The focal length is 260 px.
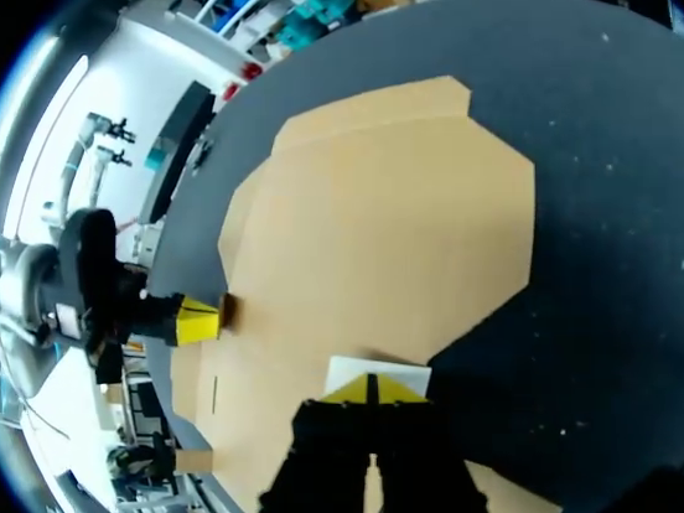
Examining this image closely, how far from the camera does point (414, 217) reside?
0.419 feet

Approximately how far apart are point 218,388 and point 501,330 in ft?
0.791

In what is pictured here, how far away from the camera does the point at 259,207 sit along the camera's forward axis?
22.6cm

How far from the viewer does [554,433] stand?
59mm

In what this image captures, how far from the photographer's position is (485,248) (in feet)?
0.331

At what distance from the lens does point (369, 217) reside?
5.73 inches

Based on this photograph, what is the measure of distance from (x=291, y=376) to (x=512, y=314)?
0.132 metres

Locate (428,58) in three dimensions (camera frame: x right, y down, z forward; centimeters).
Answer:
(6.4, -16.5, 15.9)

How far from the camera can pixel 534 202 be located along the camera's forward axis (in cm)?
9.2

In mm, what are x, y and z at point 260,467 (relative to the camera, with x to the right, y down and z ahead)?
(-73, 167, 151)

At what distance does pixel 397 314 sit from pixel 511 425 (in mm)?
76

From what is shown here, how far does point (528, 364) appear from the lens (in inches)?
3.04

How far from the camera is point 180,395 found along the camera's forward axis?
0.235m

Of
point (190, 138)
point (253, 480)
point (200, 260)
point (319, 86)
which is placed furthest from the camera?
point (190, 138)

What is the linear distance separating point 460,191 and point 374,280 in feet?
0.207

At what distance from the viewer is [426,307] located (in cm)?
11.1

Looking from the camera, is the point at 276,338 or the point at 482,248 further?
the point at 276,338

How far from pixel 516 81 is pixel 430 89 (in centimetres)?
6.0

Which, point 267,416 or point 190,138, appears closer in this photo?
point 267,416

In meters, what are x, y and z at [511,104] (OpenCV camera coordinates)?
(0.094, -0.092, 0.108)

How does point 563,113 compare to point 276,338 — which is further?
point 276,338

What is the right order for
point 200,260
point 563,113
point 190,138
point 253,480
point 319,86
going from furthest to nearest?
point 190,138 > point 200,260 > point 319,86 > point 253,480 > point 563,113

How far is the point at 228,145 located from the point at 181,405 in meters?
0.383
